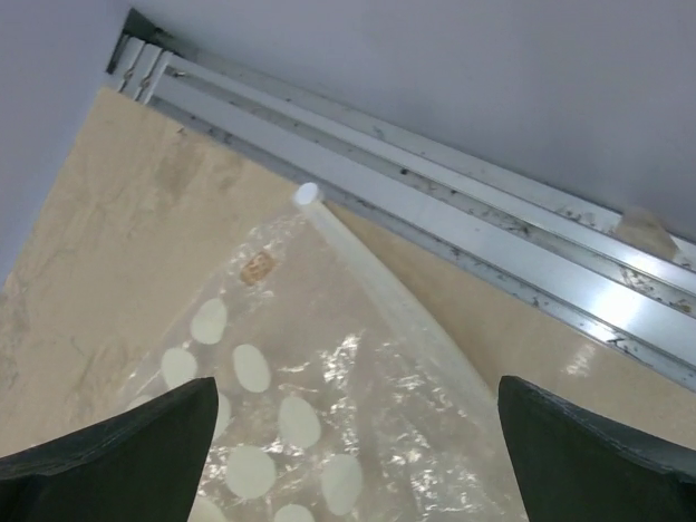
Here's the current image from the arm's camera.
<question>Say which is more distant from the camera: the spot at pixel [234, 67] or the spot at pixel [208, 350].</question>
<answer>the spot at pixel [234, 67]</answer>
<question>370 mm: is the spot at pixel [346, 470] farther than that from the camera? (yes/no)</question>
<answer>no</answer>
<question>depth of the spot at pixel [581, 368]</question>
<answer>217 mm</answer>
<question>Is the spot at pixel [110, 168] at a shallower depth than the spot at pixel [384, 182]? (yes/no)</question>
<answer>no</answer>
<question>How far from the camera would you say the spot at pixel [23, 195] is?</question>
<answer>462 mm</answer>
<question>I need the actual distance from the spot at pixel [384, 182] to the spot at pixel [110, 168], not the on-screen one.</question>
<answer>253 mm</answer>
